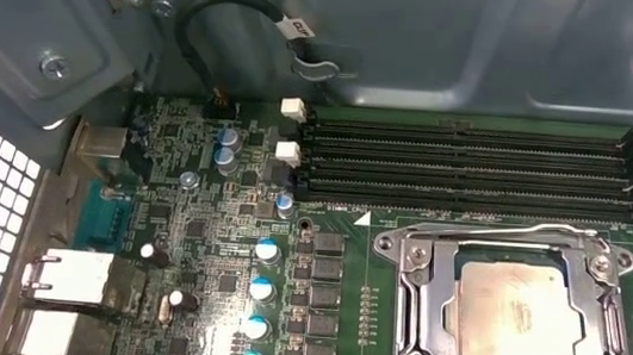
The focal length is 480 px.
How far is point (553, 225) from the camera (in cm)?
18.7
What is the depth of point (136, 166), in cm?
18.7
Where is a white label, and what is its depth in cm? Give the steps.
Pixel: (291, 27)
Endpoints: (278, 30), (308, 26)
Apparent span = sqrt((308 - 278)^2 + (30 - 26)^2) = 30 px
Physical span: about 1.1 cm
Depth = focal length * physical span / apparent span = 480 * 1.1 / 30 = 17.6 cm
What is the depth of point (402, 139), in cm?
20.0
